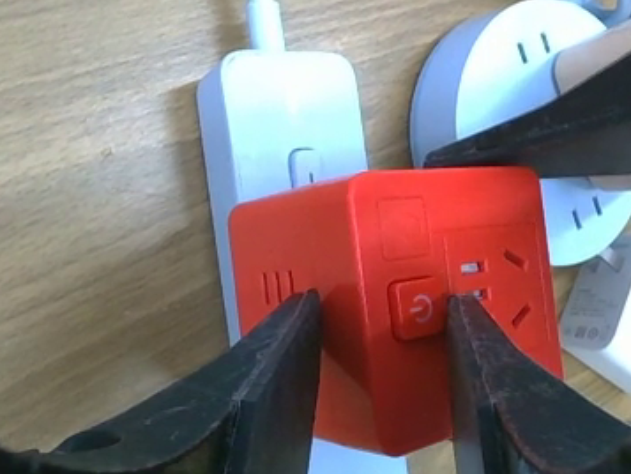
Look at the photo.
### To bring the round white adapter located at 488,73 into the middle of the view after focusing on the red cube socket located at 387,241, should I tell the operator to pan right or left?
right

### Which direction word would mislead someone about where the red cube socket located at 387,241 is relative to the round white adapter located at 488,73, right or left?
right

### Considering only the red cube socket located at 387,241 and the round white adapter located at 488,73, is the round white adapter located at 488,73 in the foreground or the background?
the background

### Suppose the gripper picks items starting from the bottom of the frame and working up. Which of the round white adapter located at 488,73 or the red cube socket located at 387,241 does it pick second?
the round white adapter

### If a radar at the camera scanned the scene, which of the red cube socket located at 387,241 or the round white adapter located at 488,73 would give the longer echo delay?
the round white adapter

